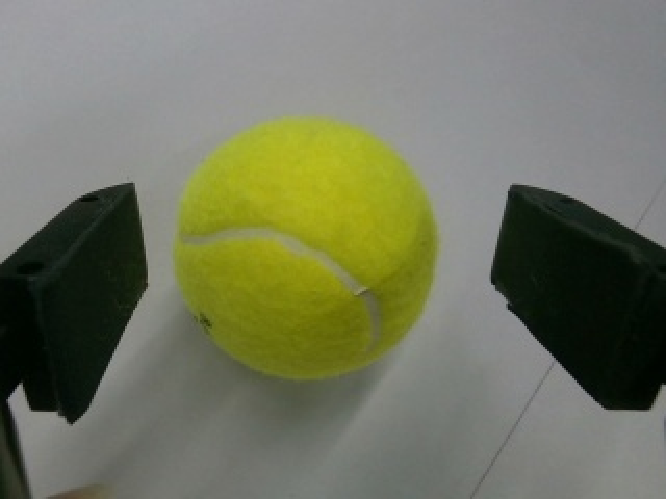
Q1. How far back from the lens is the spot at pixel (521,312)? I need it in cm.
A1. The spot at pixel (521,312) sits about 9.8cm away.

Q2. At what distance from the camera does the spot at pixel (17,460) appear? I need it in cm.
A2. Estimated at 4.6cm.

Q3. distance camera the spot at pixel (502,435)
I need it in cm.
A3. It's roughly 14.4cm from the lens.

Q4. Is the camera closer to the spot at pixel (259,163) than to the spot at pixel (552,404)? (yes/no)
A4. yes

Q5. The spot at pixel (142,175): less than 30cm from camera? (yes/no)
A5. yes

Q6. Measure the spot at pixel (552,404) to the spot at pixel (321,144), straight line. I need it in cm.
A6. Looks like 11.8cm.

